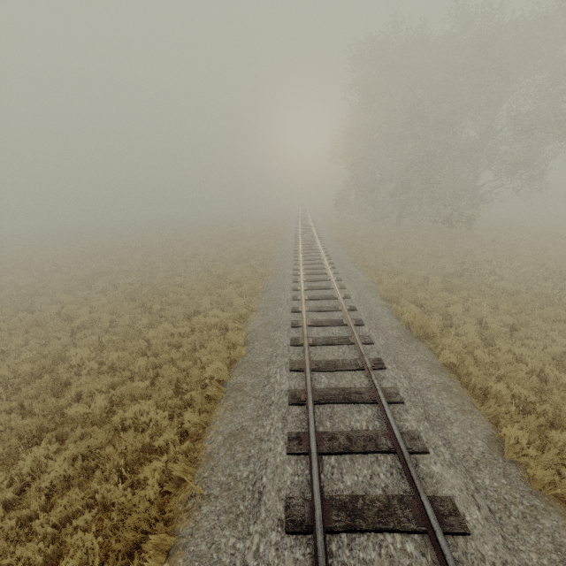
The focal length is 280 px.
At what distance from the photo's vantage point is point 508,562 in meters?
3.56

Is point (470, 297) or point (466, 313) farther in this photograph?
point (470, 297)

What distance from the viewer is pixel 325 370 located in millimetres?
7312

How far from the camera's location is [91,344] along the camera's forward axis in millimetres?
9961

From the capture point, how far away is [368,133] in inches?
1103

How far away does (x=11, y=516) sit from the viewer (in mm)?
4699

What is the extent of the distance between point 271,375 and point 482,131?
79.3 feet

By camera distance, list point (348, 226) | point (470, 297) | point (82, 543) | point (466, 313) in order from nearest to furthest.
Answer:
point (82, 543) → point (466, 313) → point (470, 297) → point (348, 226)

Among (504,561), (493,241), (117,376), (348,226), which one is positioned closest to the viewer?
(504,561)

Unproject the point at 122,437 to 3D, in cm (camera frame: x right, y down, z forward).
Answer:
(-340, 327, 599)

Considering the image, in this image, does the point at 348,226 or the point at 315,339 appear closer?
the point at 315,339

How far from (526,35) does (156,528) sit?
103 ft

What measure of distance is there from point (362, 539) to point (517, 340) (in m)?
8.03

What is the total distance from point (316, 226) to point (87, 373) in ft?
94.0

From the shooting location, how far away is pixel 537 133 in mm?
24891

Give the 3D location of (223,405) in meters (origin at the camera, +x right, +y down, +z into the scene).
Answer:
(-1.44, 2.95, 6.80)

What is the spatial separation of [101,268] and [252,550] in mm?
20580

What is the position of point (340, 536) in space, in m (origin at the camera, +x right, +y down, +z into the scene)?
(0.78, 3.47, 3.88)

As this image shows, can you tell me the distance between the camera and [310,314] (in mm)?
10688

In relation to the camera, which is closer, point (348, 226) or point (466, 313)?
point (466, 313)

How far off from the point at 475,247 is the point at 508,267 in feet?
19.5
